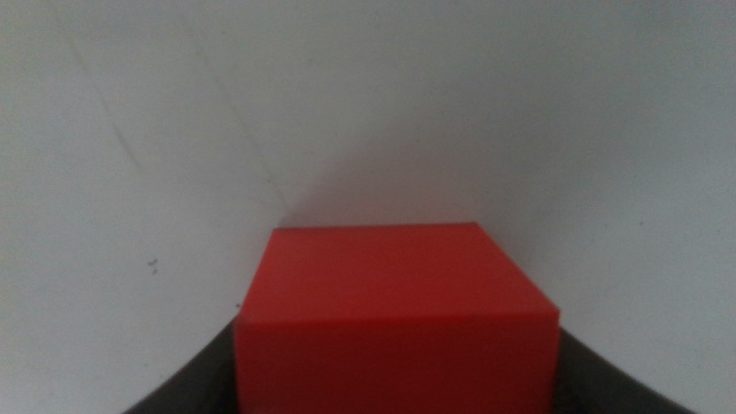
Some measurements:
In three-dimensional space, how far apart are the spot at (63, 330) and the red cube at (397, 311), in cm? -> 9.4 cm.
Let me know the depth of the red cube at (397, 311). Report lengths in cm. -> 9.1 cm.
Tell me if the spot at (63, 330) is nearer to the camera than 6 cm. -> No.
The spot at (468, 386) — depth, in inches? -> 3.6 in.
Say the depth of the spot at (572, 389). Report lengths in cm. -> 8.2 cm.
